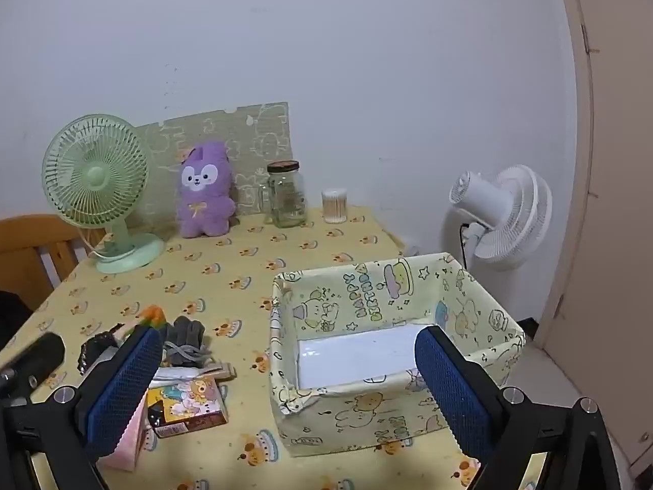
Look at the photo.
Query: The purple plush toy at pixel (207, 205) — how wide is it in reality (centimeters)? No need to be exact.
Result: about 12 cm
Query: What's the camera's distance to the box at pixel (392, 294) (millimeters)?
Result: about 323 mm
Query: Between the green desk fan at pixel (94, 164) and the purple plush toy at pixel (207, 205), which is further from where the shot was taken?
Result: the purple plush toy
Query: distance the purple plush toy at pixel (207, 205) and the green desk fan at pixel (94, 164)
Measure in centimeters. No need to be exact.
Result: about 28 cm
